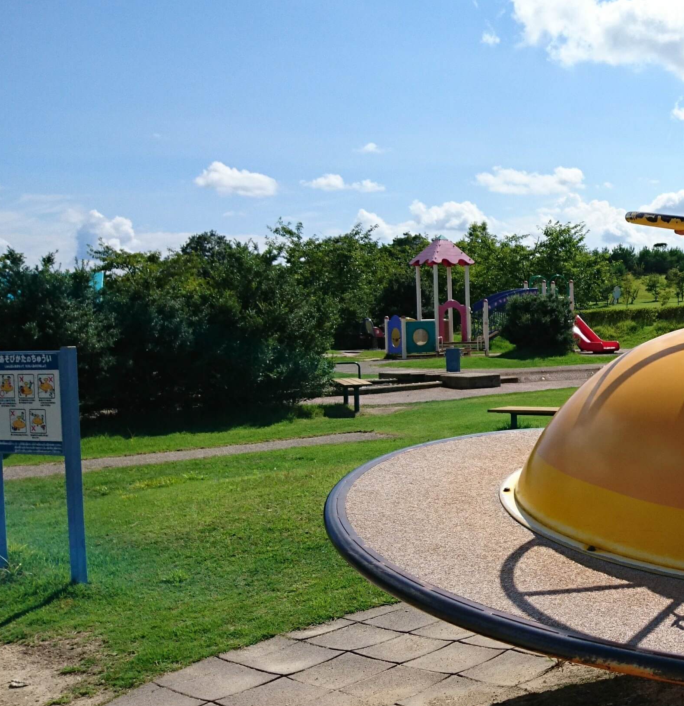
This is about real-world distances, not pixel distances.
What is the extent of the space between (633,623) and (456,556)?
0.85 meters

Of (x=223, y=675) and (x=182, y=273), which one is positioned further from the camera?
(x=182, y=273)

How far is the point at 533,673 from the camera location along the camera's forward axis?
494cm

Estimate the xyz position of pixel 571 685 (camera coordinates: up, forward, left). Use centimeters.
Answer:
(-183, 477, -127)

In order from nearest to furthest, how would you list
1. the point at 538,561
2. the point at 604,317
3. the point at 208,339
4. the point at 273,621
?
the point at 538,561, the point at 273,621, the point at 208,339, the point at 604,317

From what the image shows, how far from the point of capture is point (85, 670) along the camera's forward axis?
5.14 m

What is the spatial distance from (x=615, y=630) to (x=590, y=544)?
81 cm

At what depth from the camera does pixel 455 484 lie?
4744 mm

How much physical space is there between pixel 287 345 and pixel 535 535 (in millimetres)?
14122

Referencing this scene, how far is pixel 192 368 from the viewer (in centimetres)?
1656

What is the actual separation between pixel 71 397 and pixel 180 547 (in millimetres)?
1622

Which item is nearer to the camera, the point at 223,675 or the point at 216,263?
the point at 223,675

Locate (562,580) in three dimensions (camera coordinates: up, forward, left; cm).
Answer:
(-83, 316, -81)

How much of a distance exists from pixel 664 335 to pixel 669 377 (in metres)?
0.63

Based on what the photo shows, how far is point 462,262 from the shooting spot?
36398 millimetres

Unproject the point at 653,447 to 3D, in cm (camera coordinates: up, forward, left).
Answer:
(-37, 336, -122)

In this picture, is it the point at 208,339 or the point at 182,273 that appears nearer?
the point at 208,339

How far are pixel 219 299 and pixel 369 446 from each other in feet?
19.6

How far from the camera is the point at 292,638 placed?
5.44m

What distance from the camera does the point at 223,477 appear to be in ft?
35.4

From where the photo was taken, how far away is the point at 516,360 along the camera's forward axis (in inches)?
1176

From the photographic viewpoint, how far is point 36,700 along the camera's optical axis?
4840mm

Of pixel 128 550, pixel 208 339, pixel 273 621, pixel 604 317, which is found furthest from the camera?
pixel 604 317
